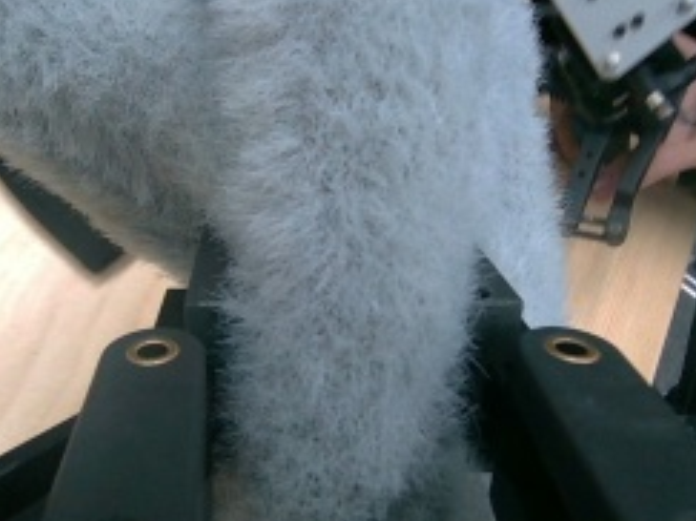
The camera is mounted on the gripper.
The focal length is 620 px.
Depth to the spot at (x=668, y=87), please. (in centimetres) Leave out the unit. 28.3
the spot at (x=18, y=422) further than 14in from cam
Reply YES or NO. NO.
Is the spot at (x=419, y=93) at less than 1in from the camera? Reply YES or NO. NO.
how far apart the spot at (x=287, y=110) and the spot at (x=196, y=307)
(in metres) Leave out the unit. 0.029
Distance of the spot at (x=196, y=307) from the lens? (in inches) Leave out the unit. 3.3
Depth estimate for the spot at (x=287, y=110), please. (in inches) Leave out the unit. 3.3
